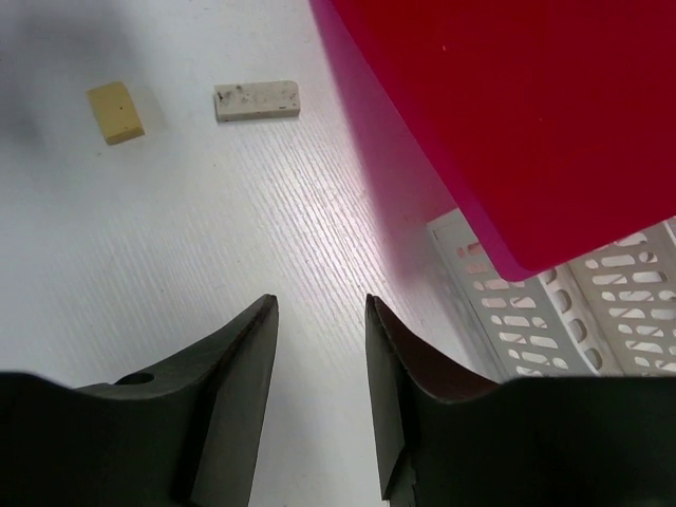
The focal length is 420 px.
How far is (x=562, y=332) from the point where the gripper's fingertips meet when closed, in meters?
0.130

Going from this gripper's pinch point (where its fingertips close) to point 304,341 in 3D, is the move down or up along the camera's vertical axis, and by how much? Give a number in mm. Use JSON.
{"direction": "down", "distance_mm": 36}

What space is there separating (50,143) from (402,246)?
0.773 ft

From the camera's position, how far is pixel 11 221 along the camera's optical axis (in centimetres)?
24.8

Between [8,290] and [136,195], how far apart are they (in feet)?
0.302

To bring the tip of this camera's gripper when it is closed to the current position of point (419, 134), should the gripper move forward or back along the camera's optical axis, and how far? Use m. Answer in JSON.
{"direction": "forward", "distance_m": 0.069}

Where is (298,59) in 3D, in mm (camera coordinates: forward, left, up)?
(287, 28, 140)

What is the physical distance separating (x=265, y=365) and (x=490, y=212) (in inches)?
5.02

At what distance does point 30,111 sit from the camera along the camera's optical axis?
0.256m

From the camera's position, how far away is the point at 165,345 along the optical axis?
0.832 ft

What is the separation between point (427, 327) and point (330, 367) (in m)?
0.071

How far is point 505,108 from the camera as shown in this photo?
0.217m

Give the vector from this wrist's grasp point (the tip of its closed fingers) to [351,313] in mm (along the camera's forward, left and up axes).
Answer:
(124, -15, -19)

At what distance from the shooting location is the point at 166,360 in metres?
0.088

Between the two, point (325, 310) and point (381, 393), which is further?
point (325, 310)

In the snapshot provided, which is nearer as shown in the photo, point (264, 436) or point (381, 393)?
point (381, 393)

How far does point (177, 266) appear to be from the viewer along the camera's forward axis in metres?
0.260

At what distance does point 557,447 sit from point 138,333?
10.36 inches

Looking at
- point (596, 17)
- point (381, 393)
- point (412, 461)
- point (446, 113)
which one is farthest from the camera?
point (596, 17)

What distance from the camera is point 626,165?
199mm

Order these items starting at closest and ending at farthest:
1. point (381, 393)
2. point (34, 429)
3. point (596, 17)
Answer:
point (34, 429), point (381, 393), point (596, 17)

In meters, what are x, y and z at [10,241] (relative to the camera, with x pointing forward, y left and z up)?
(0.247, 0.198, 0.011)

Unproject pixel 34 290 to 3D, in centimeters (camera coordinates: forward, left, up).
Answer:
(24.6, 18.3, -1.9)

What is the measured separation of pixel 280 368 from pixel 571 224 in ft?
0.600

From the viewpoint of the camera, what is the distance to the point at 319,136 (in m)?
0.283

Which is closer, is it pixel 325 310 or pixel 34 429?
pixel 34 429

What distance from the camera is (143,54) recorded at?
0.271m
